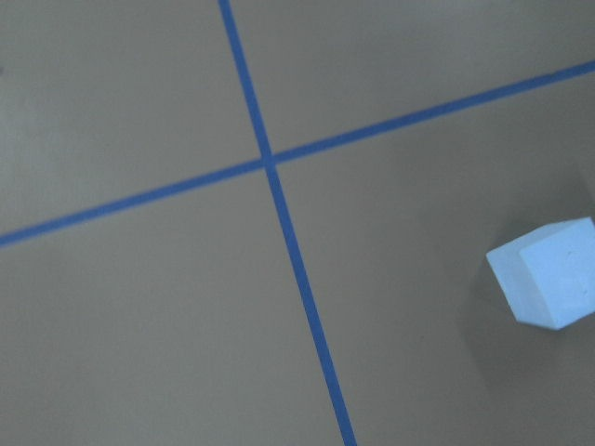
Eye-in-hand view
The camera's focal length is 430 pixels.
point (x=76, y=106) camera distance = 0.39 m.
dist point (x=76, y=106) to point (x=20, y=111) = 0.05 m.
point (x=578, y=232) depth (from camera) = 0.32 m.
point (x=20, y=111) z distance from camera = 0.39 m.
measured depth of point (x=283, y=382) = 0.36 m.
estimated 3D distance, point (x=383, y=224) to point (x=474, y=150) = 0.10 m.
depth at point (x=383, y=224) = 0.37 m.
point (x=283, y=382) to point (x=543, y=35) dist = 0.38 m.
